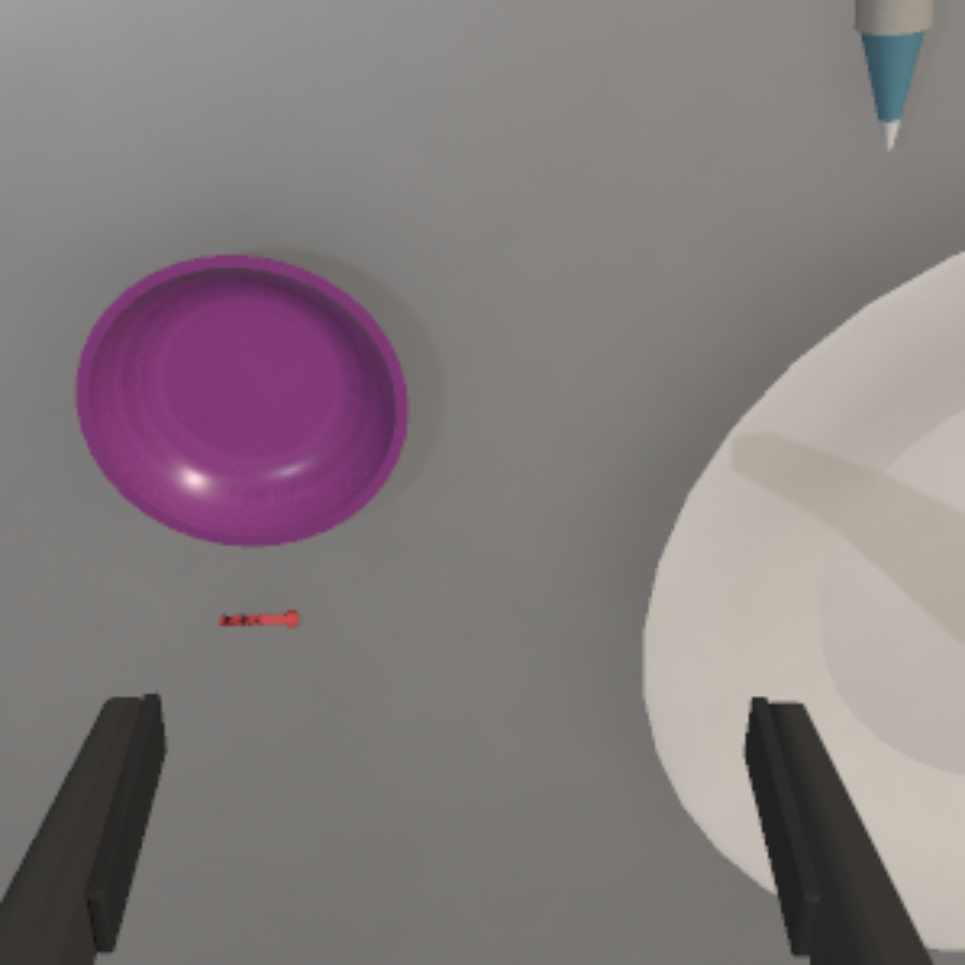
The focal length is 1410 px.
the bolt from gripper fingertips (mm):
233
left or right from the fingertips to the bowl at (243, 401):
left
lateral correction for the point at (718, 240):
right
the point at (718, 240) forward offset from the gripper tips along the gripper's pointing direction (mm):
194
